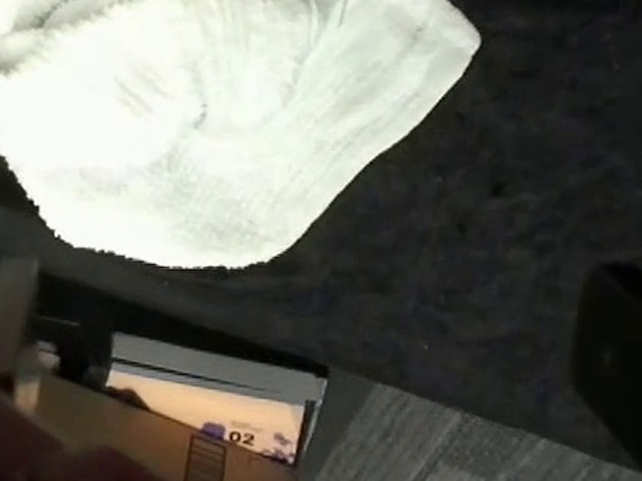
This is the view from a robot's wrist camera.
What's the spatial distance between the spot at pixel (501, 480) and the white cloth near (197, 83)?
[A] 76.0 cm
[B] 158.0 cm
[B]
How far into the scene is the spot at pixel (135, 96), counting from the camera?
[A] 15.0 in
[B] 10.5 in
[A]
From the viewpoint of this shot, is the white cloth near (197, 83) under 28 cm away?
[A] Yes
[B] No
[B]
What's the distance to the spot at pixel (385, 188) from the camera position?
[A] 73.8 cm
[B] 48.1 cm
[B]
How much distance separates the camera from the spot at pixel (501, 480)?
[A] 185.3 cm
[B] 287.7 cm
[A]
